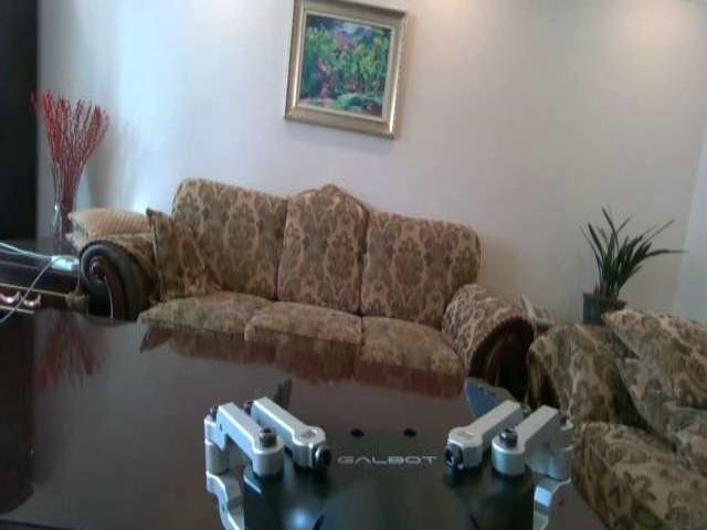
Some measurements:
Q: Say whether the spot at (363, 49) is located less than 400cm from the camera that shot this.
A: Yep
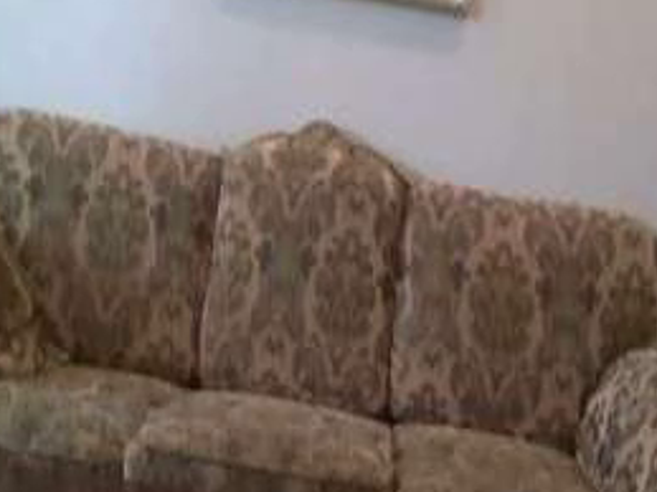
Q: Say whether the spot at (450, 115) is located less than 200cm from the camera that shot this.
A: Nope
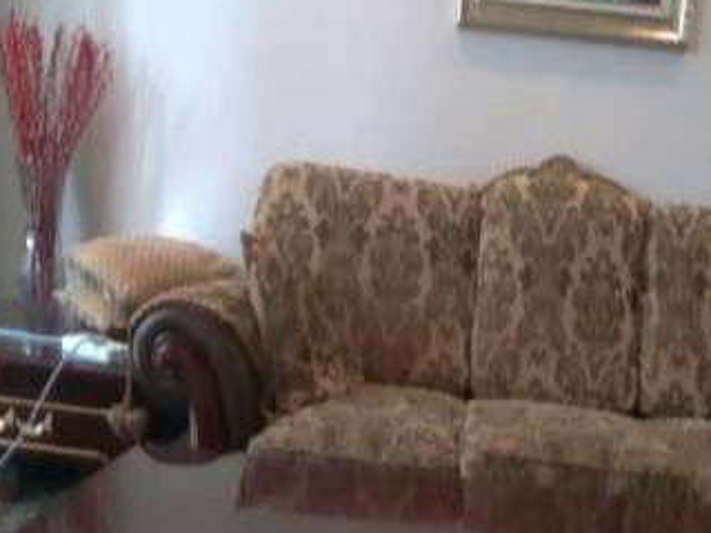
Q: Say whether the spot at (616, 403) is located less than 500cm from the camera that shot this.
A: Yep
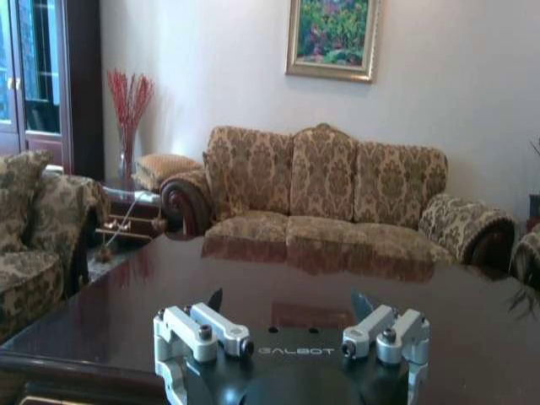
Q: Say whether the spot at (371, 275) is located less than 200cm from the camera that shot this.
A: Yep
